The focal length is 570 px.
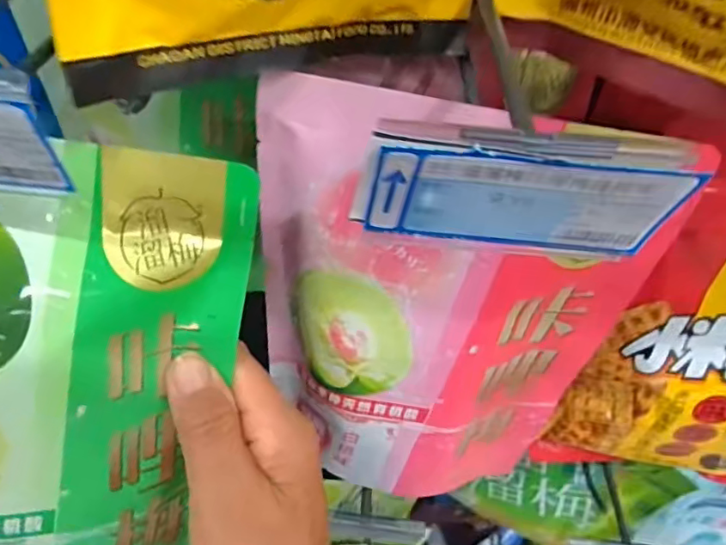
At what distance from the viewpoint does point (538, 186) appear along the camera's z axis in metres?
0.16

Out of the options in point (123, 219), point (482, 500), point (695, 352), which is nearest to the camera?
point (123, 219)

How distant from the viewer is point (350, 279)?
0.882 ft

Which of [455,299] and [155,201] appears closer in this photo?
[155,201]

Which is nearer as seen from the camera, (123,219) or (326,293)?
(123,219)

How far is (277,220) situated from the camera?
263 millimetres

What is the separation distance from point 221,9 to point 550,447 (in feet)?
1.12

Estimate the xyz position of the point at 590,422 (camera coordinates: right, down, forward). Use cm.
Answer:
(14.1, 9.3, 36.0)

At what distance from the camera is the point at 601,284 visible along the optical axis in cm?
25.8

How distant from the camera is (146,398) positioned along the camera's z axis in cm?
24.0

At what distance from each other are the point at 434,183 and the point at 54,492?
0.21 m

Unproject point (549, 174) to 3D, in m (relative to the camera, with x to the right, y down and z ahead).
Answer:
(0.048, -0.026, 0.150)

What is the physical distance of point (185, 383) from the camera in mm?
237

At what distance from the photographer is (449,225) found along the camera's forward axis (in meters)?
0.17

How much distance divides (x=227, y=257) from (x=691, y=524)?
57.9 centimetres

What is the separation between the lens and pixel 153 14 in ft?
0.57

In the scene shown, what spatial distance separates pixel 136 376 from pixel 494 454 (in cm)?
21.7

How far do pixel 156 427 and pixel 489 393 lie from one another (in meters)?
0.17

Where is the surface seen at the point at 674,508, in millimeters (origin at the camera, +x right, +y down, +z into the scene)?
(297, 226, 561)

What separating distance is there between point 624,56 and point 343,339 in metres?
0.17

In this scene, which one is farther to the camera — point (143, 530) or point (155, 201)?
point (143, 530)

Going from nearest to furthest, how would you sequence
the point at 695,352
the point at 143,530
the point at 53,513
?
the point at 53,513 < the point at 143,530 < the point at 695,352

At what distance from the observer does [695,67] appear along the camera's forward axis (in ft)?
0.71
